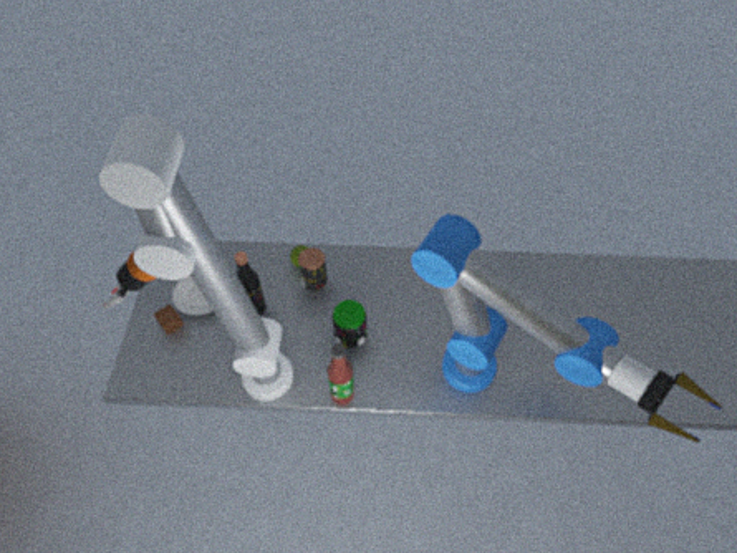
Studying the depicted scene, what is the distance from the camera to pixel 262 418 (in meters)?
2.430

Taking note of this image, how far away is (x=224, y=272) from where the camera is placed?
44.03 inches

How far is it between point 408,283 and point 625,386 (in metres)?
0.659

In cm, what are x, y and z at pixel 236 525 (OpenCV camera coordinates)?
(-49.0, 92.2, 218.7)

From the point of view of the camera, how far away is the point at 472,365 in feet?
4.539

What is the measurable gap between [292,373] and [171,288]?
459 millimetres

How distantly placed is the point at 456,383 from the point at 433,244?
0.456 meters

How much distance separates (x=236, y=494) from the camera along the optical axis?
2.253 metres

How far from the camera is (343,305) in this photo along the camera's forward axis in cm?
151.2

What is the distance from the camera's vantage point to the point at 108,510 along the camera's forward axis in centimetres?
222.2

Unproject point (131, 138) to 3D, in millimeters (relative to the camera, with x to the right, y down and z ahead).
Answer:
(-349, -203, 875)

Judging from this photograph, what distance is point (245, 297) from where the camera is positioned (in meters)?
1.216

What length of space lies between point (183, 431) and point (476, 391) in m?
1.415

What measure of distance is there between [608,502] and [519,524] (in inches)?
14.12

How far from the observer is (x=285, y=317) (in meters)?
1.622

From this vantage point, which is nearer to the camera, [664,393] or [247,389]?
[664,393]

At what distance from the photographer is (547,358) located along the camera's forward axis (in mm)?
1541

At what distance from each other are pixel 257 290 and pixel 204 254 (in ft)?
1.624

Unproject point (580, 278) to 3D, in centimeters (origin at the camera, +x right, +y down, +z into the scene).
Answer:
(61.0, 0.8, 169.0)
